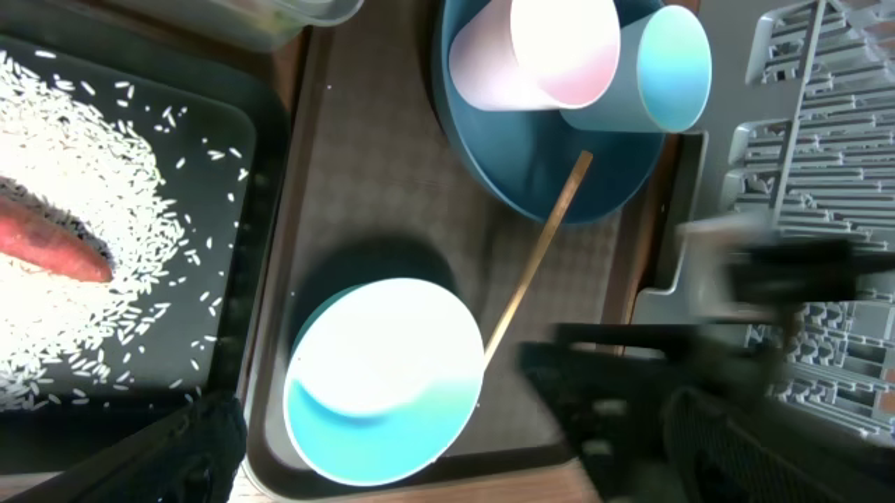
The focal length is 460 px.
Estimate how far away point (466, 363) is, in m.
0.286
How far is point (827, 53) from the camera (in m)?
0.446
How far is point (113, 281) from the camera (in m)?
0.220
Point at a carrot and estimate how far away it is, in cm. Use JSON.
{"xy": [42, 243], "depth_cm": 19.1}
